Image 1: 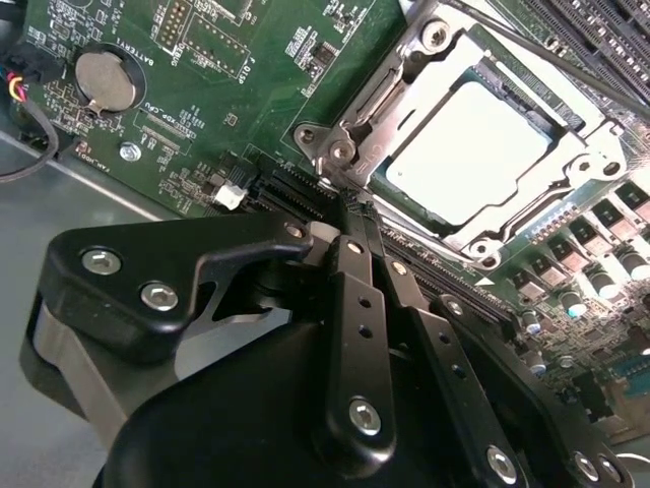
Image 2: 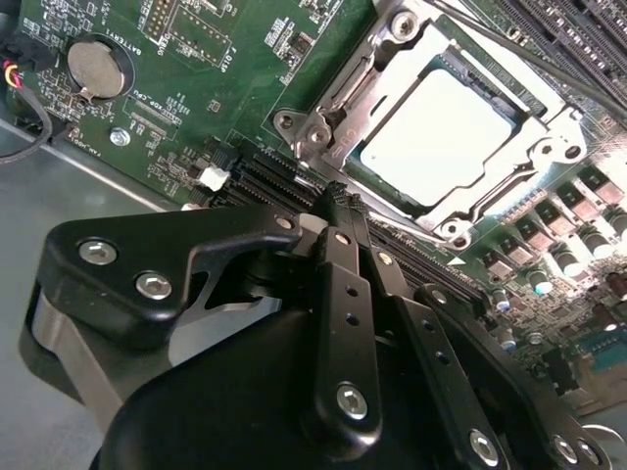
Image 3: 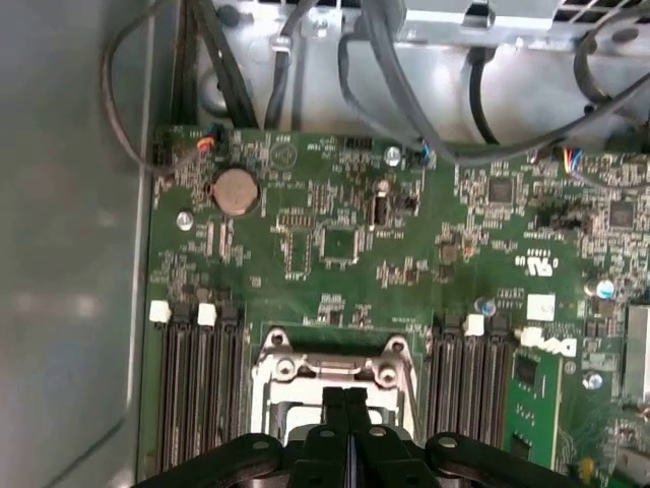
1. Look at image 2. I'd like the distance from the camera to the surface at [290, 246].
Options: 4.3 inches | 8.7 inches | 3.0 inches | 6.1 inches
4.3 inches
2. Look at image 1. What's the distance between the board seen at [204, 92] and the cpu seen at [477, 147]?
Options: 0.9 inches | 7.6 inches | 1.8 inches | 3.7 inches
3.7 inches
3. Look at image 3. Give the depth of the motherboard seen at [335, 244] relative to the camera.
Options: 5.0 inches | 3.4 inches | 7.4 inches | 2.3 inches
7.4 inches
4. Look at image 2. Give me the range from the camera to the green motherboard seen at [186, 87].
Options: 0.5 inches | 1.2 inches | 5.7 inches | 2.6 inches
5.7 inches
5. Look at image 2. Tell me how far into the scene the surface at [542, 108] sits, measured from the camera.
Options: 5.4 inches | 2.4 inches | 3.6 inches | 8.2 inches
5.4 inches
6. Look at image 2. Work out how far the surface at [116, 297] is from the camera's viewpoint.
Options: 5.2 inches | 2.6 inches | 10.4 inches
2.6 inches
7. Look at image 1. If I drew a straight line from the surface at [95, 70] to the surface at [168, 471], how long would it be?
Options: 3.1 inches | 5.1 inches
5.1 inches
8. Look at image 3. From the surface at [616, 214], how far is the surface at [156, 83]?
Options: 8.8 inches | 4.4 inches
8.8 inches
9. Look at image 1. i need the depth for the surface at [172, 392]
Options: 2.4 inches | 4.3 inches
2.4 inches
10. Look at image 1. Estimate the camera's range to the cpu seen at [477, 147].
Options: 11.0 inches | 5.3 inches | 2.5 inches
5.3 inches
